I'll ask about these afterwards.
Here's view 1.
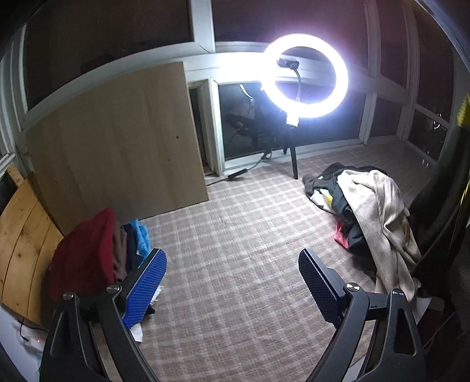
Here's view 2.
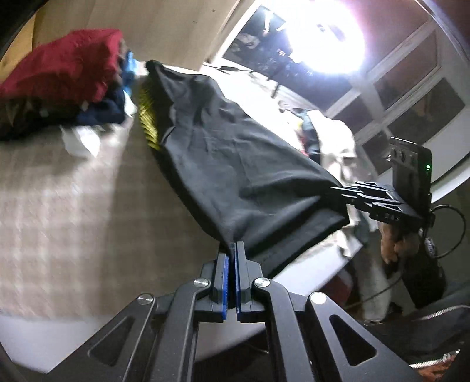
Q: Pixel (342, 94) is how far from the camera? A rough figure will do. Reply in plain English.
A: Depth: 86 centimeters.
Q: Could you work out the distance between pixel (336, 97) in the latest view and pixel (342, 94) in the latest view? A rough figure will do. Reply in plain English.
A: Roughly 5 centimeters.
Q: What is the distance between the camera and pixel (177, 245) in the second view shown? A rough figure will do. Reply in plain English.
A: About 21 centimeters.
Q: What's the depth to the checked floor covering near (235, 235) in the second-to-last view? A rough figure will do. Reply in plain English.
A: 44 centimeters.
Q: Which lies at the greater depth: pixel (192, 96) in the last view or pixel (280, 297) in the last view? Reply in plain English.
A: I'd go with pixel (192, 96) in the last view.
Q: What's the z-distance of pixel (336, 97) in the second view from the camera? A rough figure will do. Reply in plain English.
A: 88 centimeters or so.
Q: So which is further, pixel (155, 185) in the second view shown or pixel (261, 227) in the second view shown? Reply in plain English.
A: Pixel (155, 185) in the second view shown is farther.
